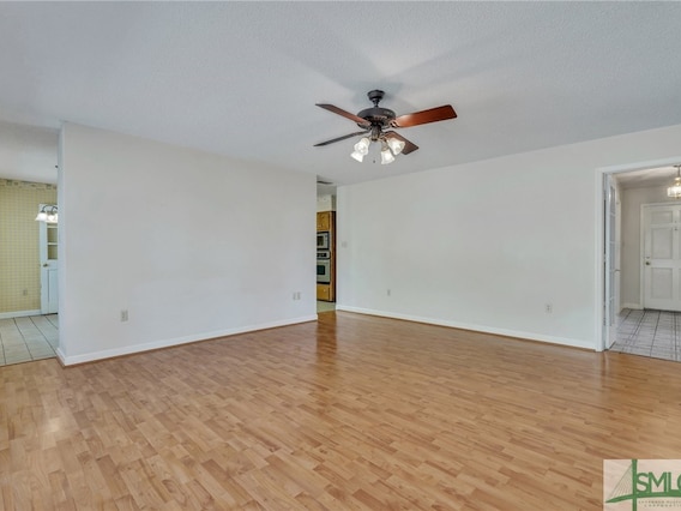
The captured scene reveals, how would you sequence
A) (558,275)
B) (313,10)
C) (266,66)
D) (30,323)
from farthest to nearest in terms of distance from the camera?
(30,323), (558,275), (266,66), (313,10)

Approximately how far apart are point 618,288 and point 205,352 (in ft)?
24.0

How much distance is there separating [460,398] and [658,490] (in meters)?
1.25

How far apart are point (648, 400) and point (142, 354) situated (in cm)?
490

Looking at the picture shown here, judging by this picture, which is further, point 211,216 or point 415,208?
point 415,208

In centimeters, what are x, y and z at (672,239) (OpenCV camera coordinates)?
(642, -31, 674)

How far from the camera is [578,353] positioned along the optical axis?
4.05 m

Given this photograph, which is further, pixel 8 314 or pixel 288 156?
pixel 8 314

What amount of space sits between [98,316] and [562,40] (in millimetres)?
4778

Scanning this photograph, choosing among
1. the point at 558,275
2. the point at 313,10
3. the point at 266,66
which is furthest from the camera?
the point at 558,275

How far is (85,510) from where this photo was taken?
5.33 ft

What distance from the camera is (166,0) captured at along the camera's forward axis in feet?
6.04

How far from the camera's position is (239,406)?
2.71 meters

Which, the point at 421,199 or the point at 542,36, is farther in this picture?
the point at 421,199

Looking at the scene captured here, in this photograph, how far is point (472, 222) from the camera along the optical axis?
17.1 ft

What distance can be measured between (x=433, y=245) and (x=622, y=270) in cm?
469

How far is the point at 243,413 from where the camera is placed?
8.51 feet

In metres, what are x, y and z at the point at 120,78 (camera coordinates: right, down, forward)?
(-1.66, -1.34, 2.66)

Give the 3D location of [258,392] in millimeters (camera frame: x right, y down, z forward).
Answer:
(-691, 1158, 2962)

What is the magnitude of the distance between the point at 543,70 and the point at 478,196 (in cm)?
271

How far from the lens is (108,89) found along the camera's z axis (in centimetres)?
284

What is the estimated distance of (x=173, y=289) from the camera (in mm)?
4426

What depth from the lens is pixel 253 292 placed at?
17.2 ft
